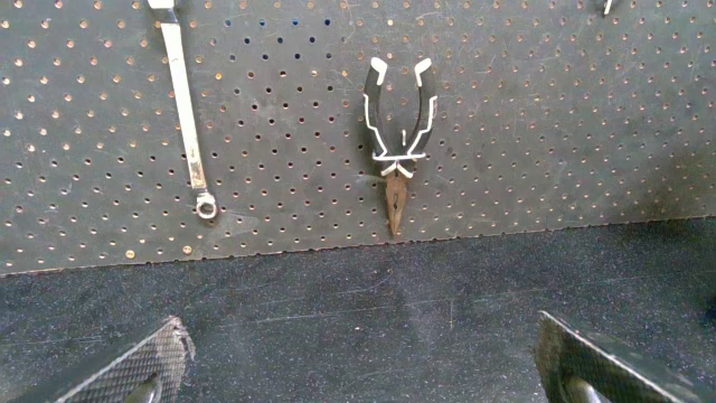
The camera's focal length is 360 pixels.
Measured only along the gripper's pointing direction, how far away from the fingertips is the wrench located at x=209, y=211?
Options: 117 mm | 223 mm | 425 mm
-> 223 mm
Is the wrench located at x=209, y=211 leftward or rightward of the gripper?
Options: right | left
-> left
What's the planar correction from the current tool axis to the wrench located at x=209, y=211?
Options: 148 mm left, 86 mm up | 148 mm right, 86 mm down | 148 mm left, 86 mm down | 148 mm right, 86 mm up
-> 148 mm left, 86 mm down
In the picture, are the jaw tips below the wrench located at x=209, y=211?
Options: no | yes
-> yes
